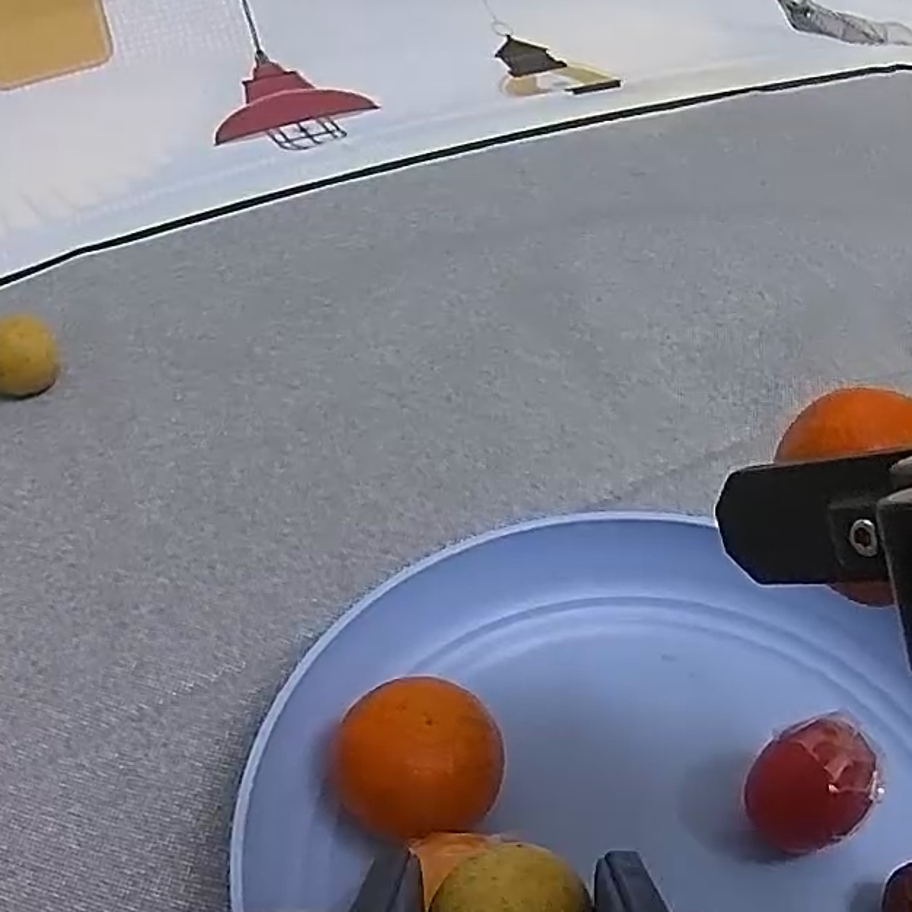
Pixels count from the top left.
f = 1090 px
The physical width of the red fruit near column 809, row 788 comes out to 3.3cm.
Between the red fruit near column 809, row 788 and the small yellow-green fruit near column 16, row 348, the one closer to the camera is the red fruit.
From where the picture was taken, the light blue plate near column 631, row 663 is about 28.0cm away.
